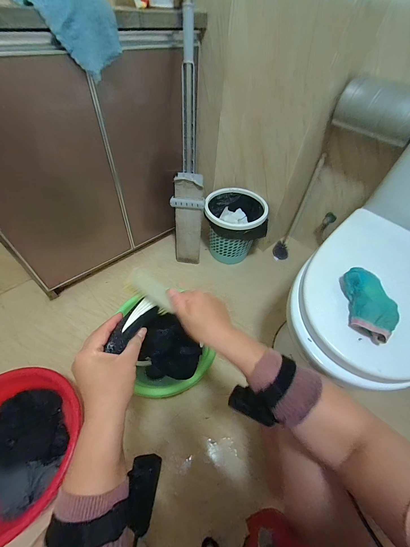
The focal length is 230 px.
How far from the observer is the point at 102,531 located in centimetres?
22.1

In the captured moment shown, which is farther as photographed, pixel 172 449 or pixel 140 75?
pixel 140 75

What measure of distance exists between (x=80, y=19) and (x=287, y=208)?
871 mm

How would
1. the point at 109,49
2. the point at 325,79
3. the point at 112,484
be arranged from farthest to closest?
1. the point at 325,79
2. the point at 109,49
3. the point at 112,484

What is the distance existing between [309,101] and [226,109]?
276mm

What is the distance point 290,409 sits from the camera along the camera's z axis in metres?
0.297

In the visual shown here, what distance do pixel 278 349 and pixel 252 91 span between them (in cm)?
91.6

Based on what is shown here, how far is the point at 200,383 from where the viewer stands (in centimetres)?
76.9

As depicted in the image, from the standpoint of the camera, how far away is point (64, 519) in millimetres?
217

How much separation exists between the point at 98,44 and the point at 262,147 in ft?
1.931

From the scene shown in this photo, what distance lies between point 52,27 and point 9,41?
10.8 centimetres

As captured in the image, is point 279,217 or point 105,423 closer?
point 105,423

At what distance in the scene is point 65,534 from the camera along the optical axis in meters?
0.212

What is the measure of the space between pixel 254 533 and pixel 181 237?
0.885 m

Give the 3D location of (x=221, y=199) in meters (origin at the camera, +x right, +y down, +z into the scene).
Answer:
(0.075, -0.333, 1.022)

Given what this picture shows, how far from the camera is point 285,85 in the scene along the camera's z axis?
2.359ft

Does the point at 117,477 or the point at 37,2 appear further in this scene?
the point at 37,2

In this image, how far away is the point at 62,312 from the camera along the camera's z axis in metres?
0.911

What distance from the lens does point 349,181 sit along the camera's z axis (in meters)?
0.884

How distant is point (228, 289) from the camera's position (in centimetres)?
105.5

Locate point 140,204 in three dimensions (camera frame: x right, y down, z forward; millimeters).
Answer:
(-317, -338, 1114)

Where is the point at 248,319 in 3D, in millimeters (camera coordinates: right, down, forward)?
(178, 191, 932)

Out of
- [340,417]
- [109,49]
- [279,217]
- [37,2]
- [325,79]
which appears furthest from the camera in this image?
[279,217]
